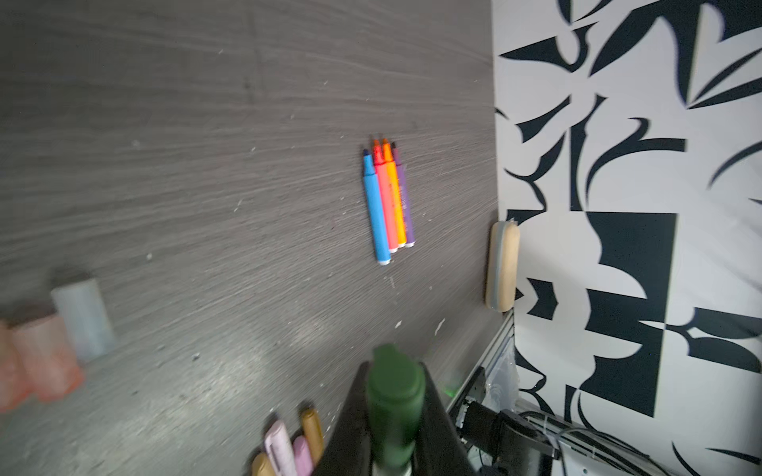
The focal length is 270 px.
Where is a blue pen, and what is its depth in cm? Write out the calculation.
Pixel: (371, 181)
Edge pixels: (366, 149), (384, 264)
Apparent size = sqrt((384 - 366)^2 + (264 - 149)^2) = 116 px
Real size: about 12.3 cm
Distance = focal length * real size / apparent size = 270 * 12.3 / 116 = 28.6 cm
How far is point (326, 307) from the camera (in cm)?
26.6
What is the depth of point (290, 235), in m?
0.233
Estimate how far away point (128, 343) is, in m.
0.160
